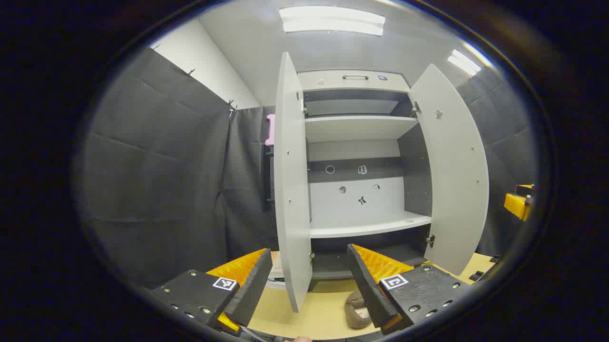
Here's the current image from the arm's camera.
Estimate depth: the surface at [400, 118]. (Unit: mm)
505mm

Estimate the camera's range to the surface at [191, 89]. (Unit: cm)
77.9cm

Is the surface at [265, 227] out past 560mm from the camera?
yes

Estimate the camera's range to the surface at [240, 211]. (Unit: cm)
109.9cm

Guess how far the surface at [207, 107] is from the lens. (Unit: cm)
100.7cm

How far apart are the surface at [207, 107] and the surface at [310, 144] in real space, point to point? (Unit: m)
1.006m

